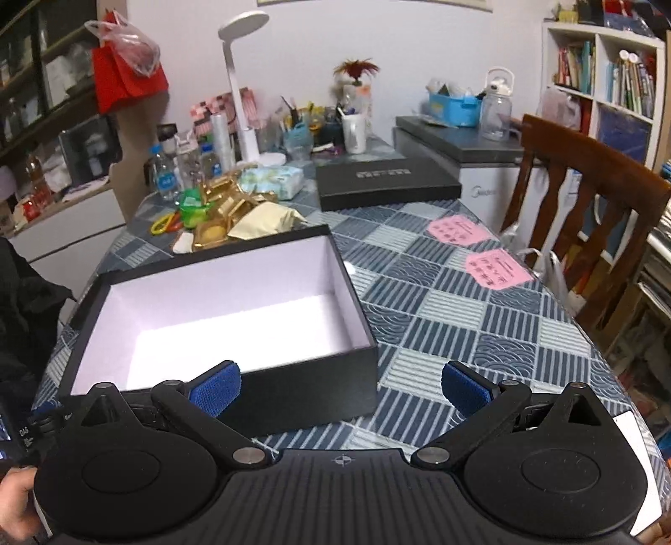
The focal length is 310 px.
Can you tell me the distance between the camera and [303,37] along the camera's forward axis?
0.929 m

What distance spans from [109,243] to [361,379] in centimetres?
110.0

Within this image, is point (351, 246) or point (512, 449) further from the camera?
point (351, 246)

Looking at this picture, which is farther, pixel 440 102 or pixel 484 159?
pixel 440 102

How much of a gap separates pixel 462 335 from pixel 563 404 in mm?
330

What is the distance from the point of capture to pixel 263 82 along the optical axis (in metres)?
1.024

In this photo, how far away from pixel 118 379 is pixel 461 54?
1.600 metres

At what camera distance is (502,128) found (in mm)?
840

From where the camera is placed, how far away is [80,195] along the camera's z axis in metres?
0.767

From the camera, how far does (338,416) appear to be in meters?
0.295

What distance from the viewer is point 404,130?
113.5 centimetres

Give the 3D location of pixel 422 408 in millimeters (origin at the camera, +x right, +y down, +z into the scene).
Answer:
(85, 127, 310)

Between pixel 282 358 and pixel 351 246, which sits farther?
pixel 351 246

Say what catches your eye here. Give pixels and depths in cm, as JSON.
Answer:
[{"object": "wooden chair", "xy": [587, 201], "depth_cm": 55.1}, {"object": "white desk lamp", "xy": [249, 144], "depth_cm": 91.4}]

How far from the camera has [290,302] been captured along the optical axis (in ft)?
1.448

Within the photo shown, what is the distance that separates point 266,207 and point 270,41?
0.886 meters

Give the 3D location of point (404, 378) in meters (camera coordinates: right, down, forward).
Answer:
(0.070, 0.102, 0.342)

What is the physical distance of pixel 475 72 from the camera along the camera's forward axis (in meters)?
1.099
